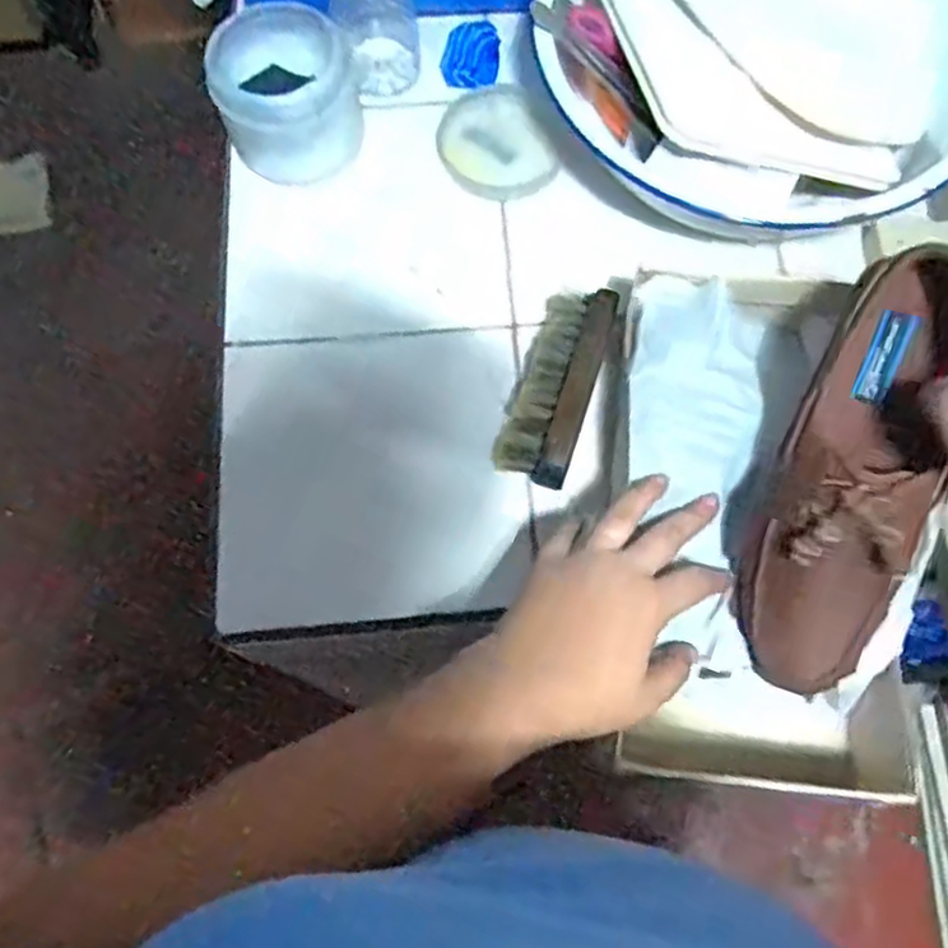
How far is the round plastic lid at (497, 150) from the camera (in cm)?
65.1
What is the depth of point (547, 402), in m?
0.547
